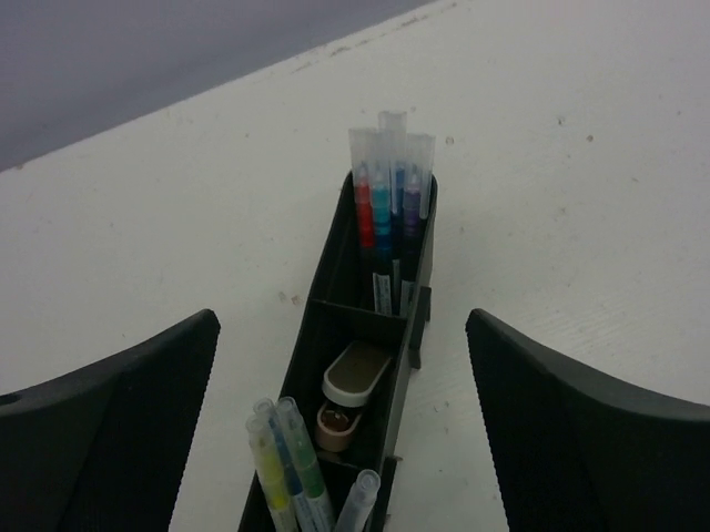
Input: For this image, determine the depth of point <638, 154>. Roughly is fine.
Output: Its depth is about 33 cm.
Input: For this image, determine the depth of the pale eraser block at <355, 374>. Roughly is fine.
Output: Its depth is about 22 cm.
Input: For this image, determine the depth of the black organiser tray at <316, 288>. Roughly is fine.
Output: Its depth is about 21 cm.
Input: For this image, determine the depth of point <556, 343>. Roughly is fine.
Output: Its depth is about 28 cm.
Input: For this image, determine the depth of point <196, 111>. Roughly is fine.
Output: Its depth is about 41 cm.
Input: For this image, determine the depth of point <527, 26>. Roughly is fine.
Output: Its depth is about 39 cm.
